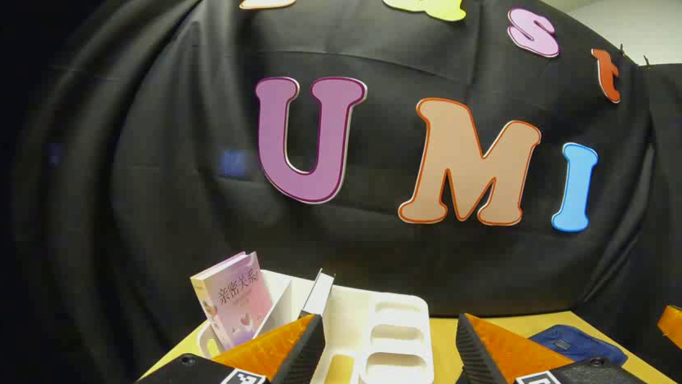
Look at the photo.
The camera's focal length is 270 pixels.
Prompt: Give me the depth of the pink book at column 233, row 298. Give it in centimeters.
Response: 37.5

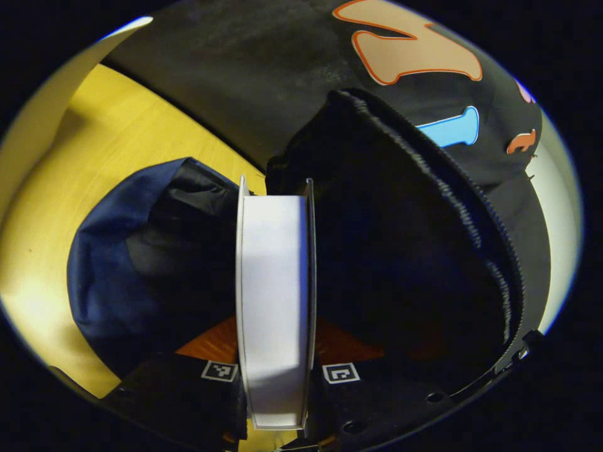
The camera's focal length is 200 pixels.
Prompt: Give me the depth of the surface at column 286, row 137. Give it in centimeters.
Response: 37.9

